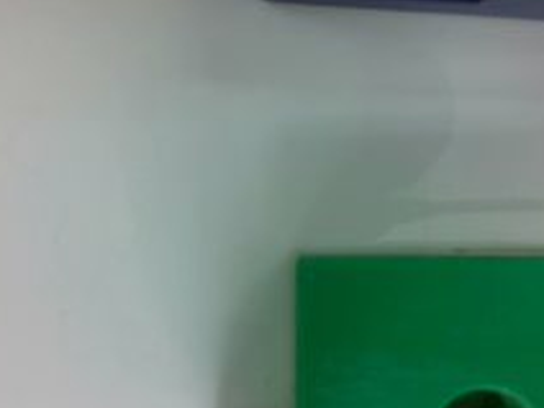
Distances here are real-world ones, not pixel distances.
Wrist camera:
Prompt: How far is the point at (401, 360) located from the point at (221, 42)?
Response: 0.068 meters.

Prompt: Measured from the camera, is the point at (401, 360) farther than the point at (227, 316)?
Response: No.

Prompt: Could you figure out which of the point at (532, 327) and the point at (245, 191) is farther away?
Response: The point at (245, 191).

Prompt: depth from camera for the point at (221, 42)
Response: 0.148 meters.

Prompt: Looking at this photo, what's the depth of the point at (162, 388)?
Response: 0.147 meters.

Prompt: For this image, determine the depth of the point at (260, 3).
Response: 0.149 meters.

